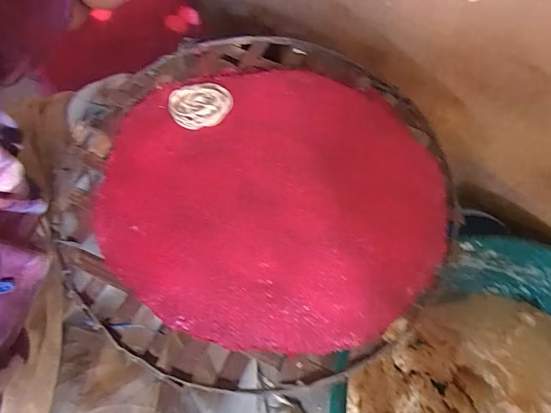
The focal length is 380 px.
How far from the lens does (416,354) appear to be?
581mm

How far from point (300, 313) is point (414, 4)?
38.8 cm

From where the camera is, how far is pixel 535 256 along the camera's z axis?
0.500 metres

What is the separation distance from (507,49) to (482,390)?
18.04 inches

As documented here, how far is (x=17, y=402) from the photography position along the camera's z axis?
0.376 m

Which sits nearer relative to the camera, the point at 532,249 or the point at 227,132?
the point at 227,132

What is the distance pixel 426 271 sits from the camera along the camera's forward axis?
381mm

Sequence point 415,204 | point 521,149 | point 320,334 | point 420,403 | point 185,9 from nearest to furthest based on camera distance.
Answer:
point 320,334
point 415,204
point 521,149
point 420,403
point 185,9

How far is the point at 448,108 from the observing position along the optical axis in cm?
54.0

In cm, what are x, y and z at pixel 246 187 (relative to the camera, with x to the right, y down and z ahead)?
(-3.1, -2.0, 41.5)

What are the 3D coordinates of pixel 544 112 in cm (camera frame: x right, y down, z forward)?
(30.3, -10.6, 43.1)

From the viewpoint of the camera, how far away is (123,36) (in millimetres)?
784

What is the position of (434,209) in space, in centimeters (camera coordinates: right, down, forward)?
(16.5, 0.3, 39.7)

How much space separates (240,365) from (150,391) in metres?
0.140

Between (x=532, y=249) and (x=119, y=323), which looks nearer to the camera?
(x=119, y=323)

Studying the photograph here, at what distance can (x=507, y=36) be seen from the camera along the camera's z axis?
0.416 meters

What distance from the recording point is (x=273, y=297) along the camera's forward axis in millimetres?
369

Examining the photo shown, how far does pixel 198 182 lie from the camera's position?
41.1 centimetres

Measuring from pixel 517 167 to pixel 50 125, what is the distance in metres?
0.614

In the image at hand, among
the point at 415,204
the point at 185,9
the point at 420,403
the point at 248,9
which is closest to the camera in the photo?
the point at 415,204

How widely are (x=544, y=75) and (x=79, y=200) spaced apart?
0.516 meters

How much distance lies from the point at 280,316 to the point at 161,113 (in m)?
0.264

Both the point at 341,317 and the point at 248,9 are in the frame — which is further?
the point at 248,9
